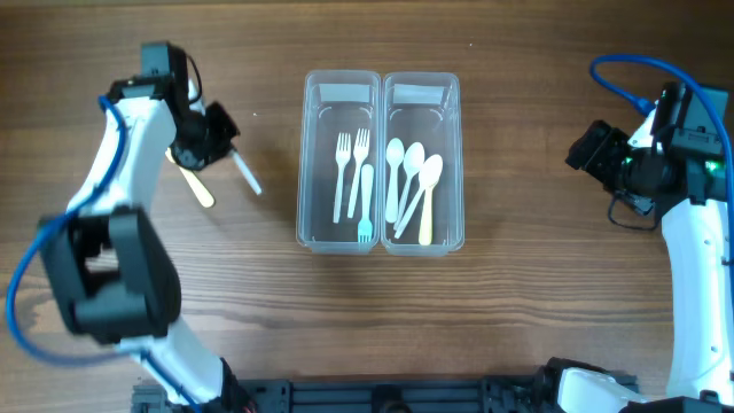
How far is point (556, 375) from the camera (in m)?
0.698
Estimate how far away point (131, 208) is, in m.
0.462
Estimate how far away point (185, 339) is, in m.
0.592
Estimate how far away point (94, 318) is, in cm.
47.8
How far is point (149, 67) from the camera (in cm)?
67.3
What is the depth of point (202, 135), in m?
0.739
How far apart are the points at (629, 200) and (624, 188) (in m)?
0.040
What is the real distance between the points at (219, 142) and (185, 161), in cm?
6.1
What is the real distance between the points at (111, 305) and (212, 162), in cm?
36.3
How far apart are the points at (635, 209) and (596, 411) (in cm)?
25.9
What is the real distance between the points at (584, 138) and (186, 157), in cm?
56.3
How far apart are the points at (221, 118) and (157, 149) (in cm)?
22.2
